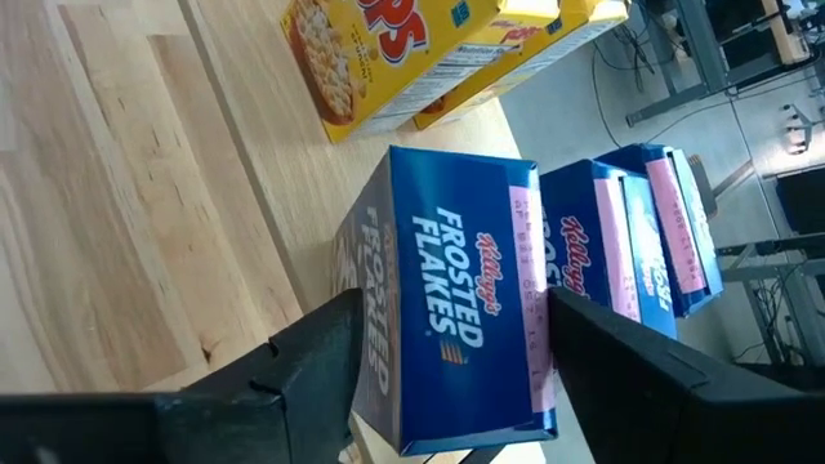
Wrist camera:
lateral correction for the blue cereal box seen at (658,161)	right
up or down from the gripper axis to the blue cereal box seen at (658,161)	up
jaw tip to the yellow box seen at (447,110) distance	159 mm
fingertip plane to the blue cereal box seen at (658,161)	73 mm
